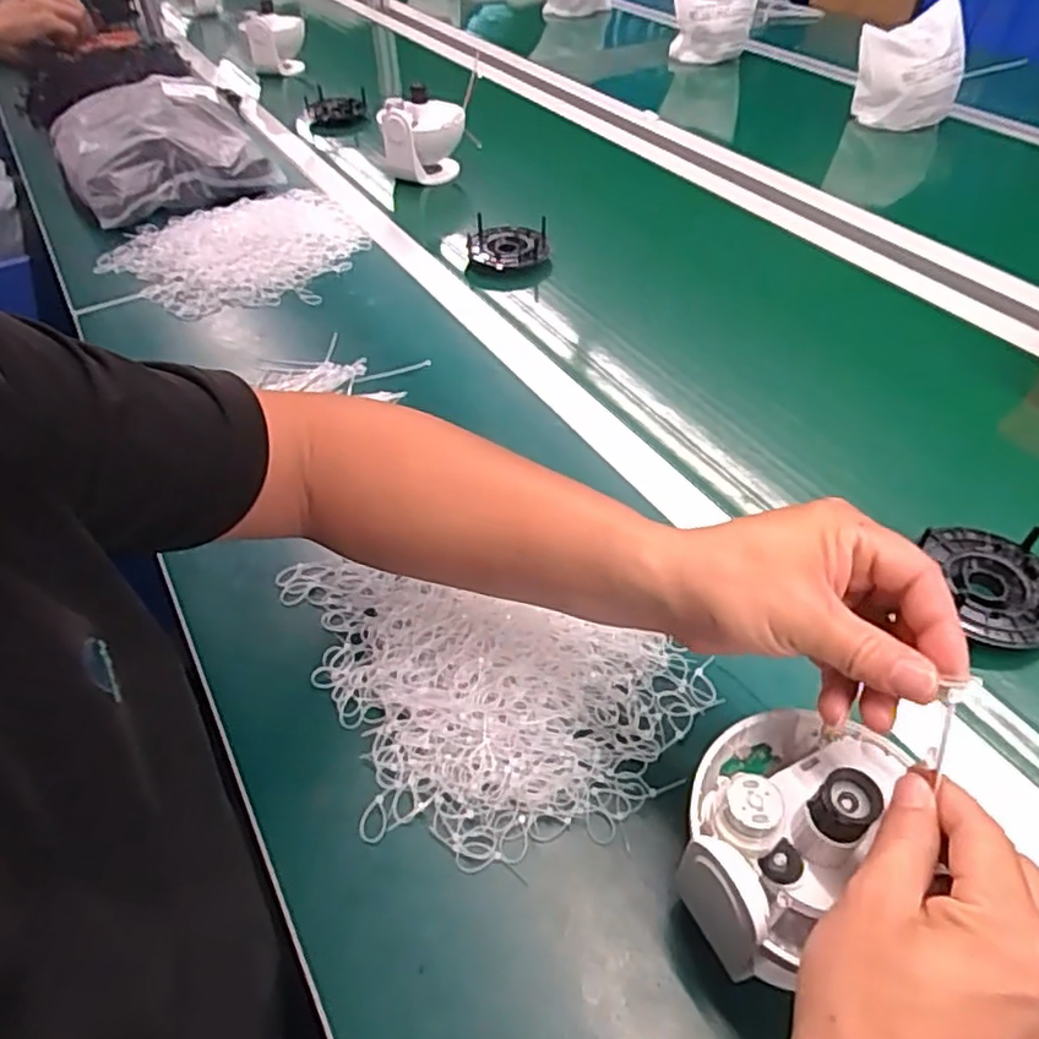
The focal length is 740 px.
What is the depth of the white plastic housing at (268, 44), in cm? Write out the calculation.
Opposite edges: (239, 30), (305, 30)
Actual size: about 12.1 cm
Size in pixels = 305 - 239 = 66 px
Distance = focal length * actual size / size in pixels = 740 * 12.1 / 66 = 135.7 cm
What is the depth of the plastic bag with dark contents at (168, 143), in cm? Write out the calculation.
Opposite edges: (63, 177), (246, 127)
Actual size: about 25.4 cm
Size in pixels = sqrt((246 - 63)^2 + (177 - 127)^2) = 190 px
Distance = focal length * actual size / size in pixels = 740 * 25.4 / 190 = 98.9 cm
